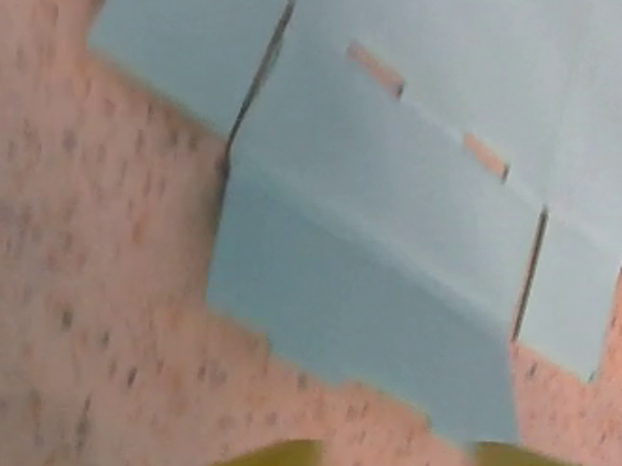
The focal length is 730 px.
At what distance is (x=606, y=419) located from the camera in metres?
0.231

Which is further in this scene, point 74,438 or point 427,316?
point 427,316

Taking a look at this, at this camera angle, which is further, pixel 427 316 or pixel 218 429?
pixel 427 316

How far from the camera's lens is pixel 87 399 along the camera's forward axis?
144 mm

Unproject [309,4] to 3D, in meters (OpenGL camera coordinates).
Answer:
(0.000, 0.058, -0.185)

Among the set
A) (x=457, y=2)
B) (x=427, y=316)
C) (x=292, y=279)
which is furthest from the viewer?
(x=457, y=2)

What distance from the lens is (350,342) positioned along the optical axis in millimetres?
178

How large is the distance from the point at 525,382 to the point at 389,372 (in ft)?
0.173

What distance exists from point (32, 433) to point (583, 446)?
16.2 cm

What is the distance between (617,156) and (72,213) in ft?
0.607

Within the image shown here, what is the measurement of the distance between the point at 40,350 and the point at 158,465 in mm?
33

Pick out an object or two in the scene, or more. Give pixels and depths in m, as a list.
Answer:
- blank (502, 81): 0.220 m

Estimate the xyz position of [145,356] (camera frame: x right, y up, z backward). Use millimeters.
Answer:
(-33, -25, -152)

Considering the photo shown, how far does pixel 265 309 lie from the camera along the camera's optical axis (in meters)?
0.166

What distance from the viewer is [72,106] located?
0.150 m

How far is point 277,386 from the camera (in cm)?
16.7

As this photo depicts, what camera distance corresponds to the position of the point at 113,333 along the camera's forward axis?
14.8 cm

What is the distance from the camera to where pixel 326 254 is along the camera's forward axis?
0.177 meters
